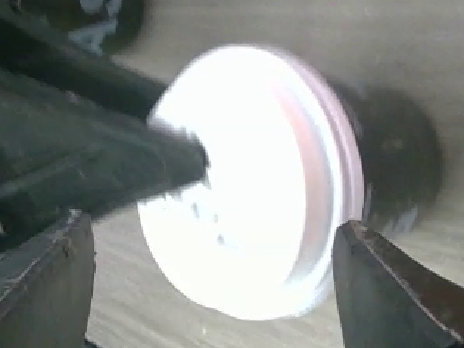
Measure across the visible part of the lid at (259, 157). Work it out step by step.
True size ≈ 8.5 cm
Edges: (232, 316), (278, 50)
Size in pixels = √((278 − 232)² + (316 − 50)²) = 270 px
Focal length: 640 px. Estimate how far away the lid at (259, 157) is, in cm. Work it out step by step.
Distance from the camera = focal length × true size ÷ size in pixels = 640 × 8.5 ÷ 270 = 20.1 cm
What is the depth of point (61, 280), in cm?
11.5
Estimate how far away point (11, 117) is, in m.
0.201
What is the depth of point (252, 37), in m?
0.335
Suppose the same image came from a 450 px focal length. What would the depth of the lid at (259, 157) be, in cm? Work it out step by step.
Distance from the camera = focal length × true size ÷ size in pixels = 450 × 8.5 ÷ 270 = 14.2 cm
